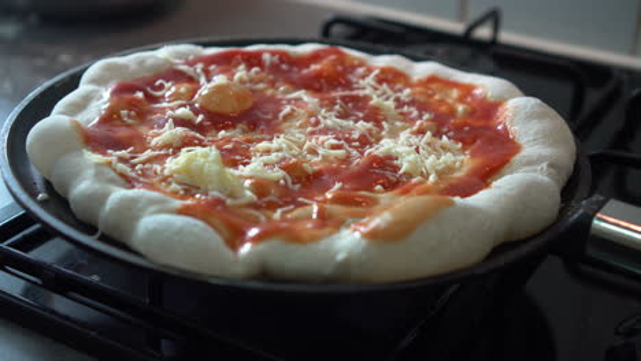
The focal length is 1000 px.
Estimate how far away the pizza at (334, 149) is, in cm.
47.6
